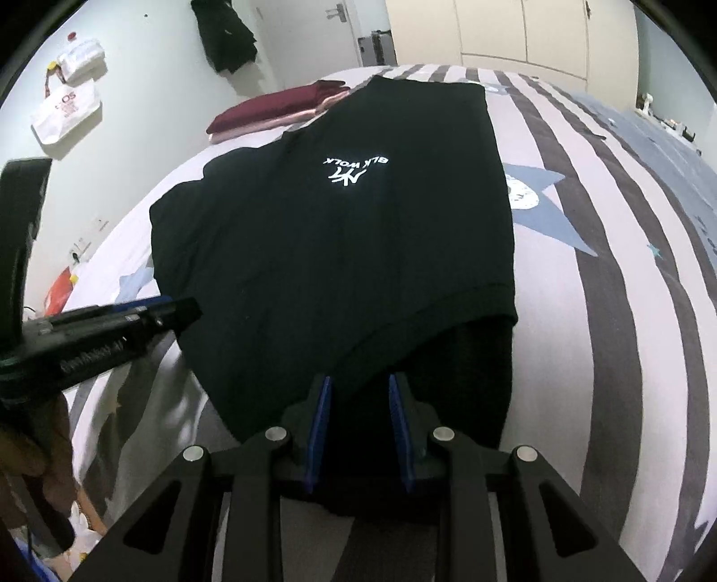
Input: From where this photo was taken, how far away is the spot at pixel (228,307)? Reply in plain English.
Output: From the viewpoint of this photo, the spot at pixel (228,307) is 16.4 centimetres away.
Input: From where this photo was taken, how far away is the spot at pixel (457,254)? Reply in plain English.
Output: From the viewpoint of this photo, the spot at pixel (457,254) is 14.3 centimetres away.
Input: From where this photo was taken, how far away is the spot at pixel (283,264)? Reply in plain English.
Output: From the viewpoint of this photo, the spot at pixel (283,264) is 17.3 centimetres away.
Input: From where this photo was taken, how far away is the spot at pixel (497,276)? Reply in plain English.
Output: From the viewpoint of this photo, the spot at pixel (497,276) is 13.0 centimetres away.
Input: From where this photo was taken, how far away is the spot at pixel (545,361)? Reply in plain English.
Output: From the viewpoint of this photo, the spot at pixel (545,361) is 10.7 centimetres away.
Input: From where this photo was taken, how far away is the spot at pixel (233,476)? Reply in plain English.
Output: From the viewpoint of this photo, the spot at pixel (233,476) is 6.2 centimetres away.
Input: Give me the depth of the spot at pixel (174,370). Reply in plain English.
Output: The picture puts the spot at pixel (174,370) at a depth of 14.8 centimetres.
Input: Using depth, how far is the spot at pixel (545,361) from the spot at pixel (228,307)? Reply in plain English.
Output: The straight-line distance between the spot at pixel (545,361) and the spot at pixel (228,307) is 18.1 centimetres.
